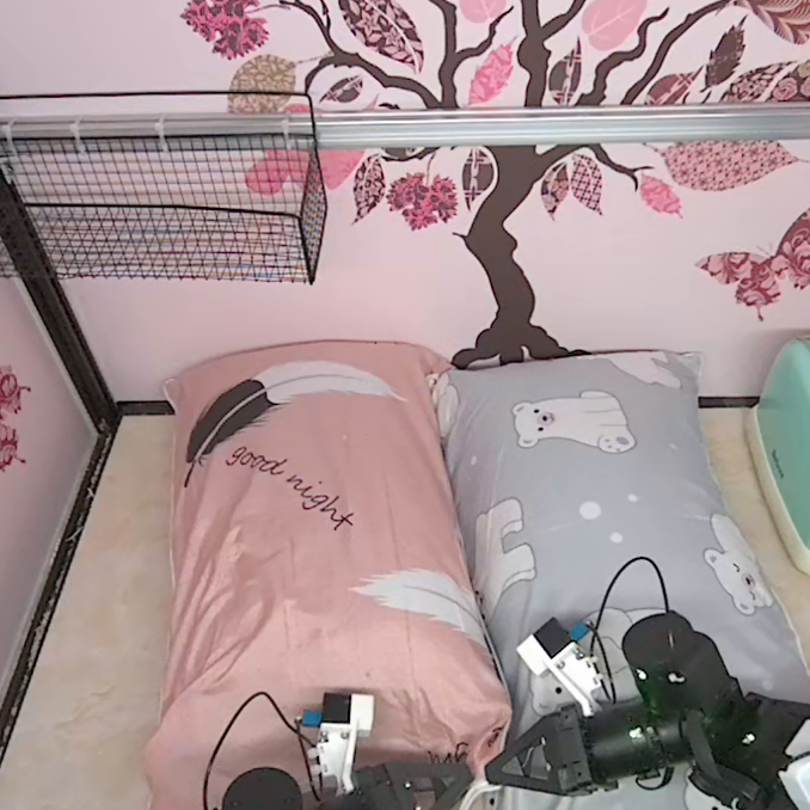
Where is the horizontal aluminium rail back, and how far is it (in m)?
(165, 124), 0.927 m
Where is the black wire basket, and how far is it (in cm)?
(146, 195), 97.8 cm
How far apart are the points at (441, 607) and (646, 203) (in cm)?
56.1
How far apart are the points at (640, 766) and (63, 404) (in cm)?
92.2
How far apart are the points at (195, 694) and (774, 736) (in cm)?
52.6
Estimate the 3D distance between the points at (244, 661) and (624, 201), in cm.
69.2
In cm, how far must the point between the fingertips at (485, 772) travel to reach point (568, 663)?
11.9
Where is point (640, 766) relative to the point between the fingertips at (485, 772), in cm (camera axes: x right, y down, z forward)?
12.5, -2.3, -5.5
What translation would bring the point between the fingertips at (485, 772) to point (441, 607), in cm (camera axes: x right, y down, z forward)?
-4.4, -12.7, 11.9
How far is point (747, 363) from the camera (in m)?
1.233
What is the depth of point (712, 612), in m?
0.852
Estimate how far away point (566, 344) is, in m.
1.233
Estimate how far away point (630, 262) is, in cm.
113.1
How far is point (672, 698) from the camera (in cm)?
66.1
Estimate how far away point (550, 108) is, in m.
0.960
